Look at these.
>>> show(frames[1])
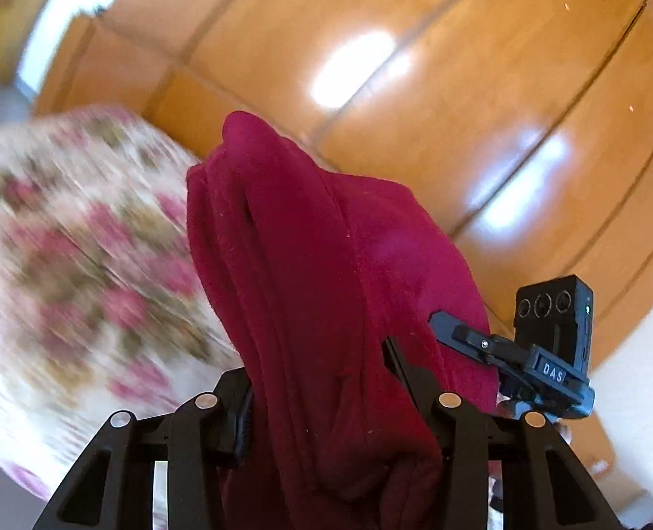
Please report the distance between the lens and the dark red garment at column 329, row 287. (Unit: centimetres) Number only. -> 9.1
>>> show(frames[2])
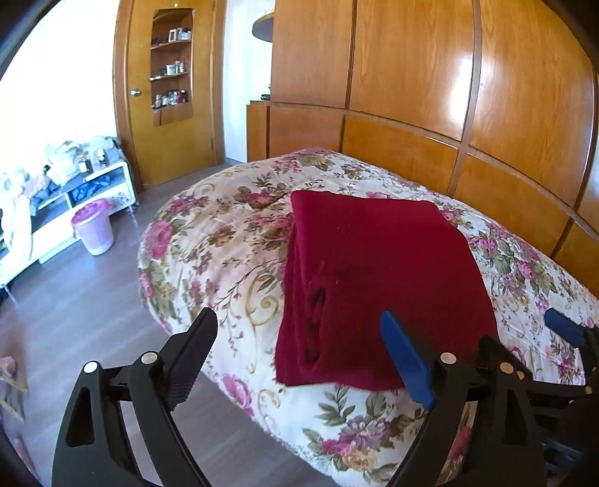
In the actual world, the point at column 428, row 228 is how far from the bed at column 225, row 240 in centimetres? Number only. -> 24.8
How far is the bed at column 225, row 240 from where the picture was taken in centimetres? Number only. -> 29.3
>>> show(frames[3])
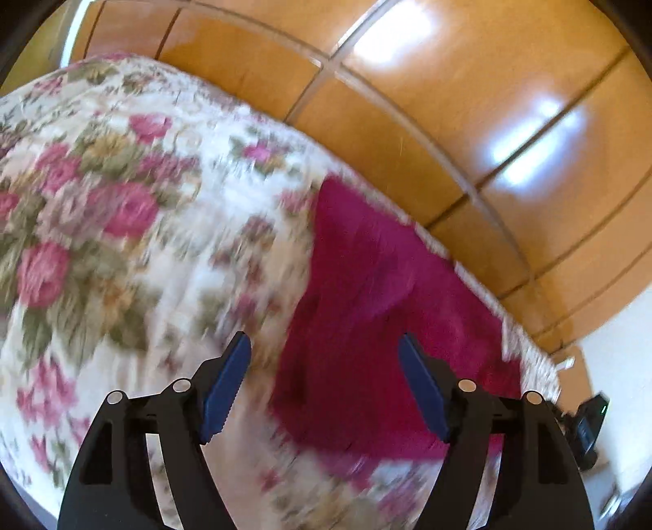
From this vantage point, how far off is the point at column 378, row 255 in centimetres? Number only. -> 25.1
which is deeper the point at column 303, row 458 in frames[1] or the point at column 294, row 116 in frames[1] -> point at column 294, row 116 in frames[1]
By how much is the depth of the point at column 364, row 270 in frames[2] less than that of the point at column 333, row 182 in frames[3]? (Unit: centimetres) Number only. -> 12.2
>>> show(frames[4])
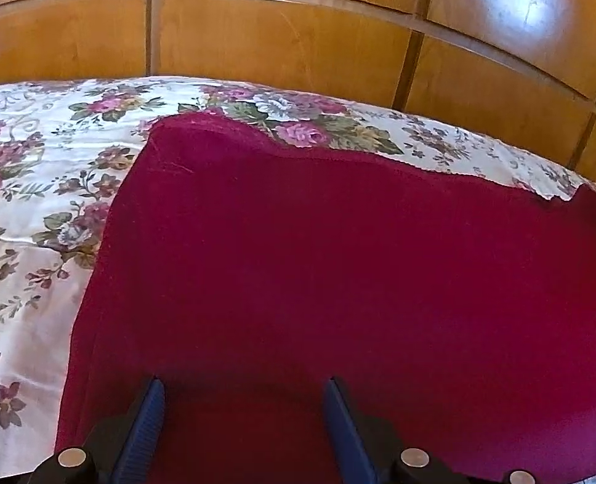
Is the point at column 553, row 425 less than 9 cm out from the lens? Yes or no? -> No.
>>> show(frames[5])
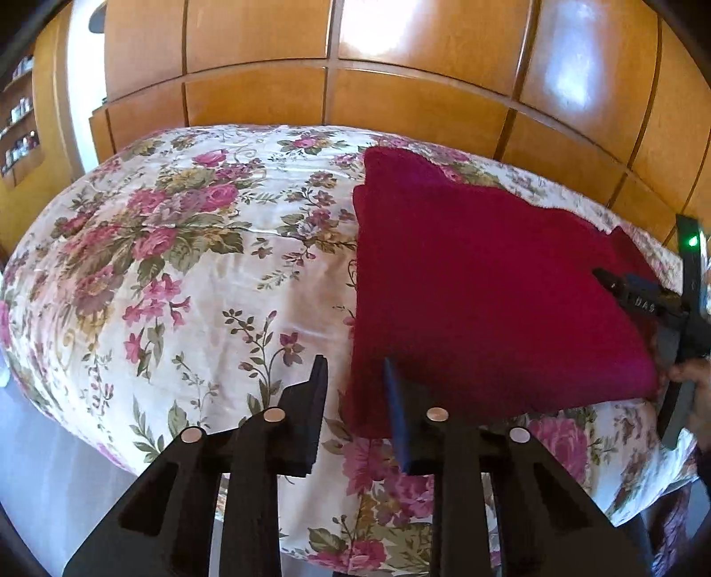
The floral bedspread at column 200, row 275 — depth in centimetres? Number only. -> 17.5
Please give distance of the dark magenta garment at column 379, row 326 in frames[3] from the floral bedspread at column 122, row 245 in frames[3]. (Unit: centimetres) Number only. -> 21.5
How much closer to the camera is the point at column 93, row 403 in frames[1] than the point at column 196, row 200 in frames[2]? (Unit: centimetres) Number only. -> 19.0
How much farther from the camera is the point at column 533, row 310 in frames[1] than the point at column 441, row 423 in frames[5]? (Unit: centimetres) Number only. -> 15.9
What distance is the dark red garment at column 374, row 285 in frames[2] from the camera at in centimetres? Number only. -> 15.8
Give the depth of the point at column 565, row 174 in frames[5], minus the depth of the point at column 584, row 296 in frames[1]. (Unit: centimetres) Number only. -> 29.1
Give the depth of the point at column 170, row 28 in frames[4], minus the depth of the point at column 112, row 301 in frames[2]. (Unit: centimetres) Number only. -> -32.5
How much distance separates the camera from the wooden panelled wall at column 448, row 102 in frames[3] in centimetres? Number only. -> 34.5
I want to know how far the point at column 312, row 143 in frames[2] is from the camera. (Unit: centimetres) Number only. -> 78.4
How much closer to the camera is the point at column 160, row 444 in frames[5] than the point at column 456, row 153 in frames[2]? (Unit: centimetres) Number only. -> 36.6
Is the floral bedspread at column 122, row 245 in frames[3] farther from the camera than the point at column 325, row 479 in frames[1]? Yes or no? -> Yes.
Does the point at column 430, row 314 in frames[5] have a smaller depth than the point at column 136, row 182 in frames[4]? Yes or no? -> Yes.
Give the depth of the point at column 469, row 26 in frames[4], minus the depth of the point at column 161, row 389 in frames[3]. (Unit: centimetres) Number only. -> 36.8
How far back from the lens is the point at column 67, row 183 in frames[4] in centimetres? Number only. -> 24.0
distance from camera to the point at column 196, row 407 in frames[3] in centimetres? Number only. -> 6.4
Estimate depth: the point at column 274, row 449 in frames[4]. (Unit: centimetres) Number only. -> 10.9
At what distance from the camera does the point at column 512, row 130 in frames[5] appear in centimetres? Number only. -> 44.0
